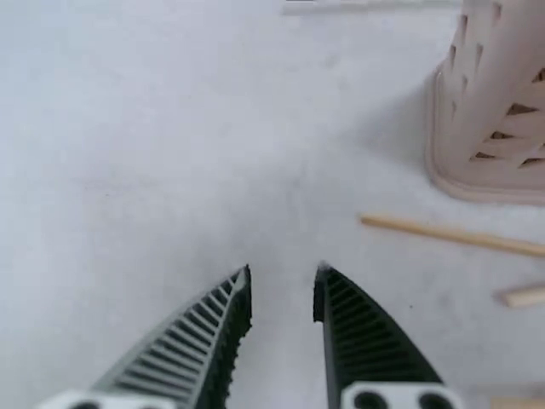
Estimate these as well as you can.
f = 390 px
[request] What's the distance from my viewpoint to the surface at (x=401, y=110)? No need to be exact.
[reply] 186 mm.
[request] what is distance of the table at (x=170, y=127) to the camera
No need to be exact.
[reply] 201 mm.
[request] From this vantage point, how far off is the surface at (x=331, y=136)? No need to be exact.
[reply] 189 mm.
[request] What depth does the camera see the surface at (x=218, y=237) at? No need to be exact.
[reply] 185 mm.
